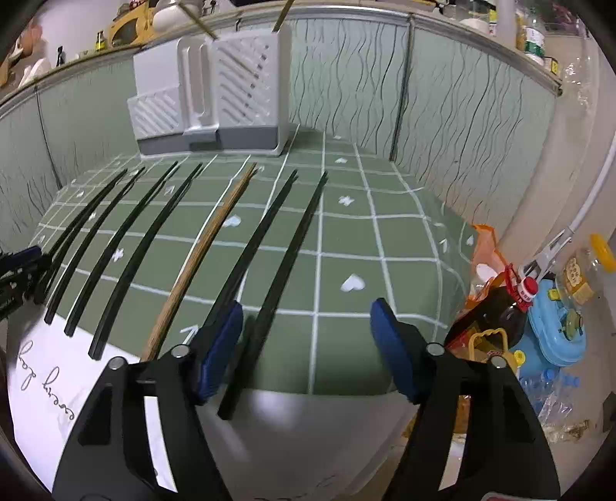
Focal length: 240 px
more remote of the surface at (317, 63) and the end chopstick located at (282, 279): the surface at (317, 63)
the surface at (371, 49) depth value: 39.2 cm
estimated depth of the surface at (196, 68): 21.1 cm
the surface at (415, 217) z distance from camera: 20.2 cm
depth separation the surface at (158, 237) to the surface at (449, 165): 32.8 cm
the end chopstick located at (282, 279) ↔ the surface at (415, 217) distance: 13.7 cm
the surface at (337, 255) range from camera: 17.0 cm
